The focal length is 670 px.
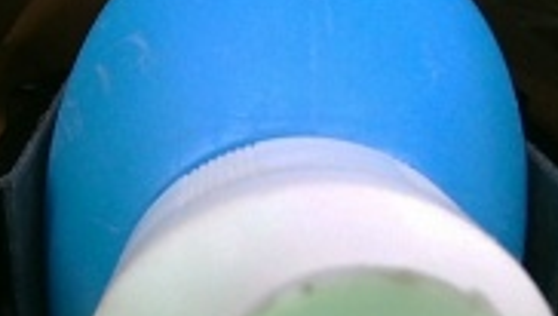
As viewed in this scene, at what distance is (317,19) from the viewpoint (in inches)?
3.37

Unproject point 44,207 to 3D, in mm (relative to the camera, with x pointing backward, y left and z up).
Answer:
(-93, 34, -7)

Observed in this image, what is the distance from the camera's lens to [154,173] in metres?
0.081

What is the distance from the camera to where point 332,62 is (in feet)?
0.273

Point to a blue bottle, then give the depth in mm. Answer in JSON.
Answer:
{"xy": [286, 118], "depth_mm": 80}

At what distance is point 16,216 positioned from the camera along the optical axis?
84 mm

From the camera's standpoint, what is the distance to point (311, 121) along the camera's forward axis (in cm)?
8.0

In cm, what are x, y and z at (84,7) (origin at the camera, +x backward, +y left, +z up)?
(-21.9, 6.7, 5.1)

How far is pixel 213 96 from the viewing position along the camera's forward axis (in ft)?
0.267

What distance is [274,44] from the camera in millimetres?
83

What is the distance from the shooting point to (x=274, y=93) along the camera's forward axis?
81 mm
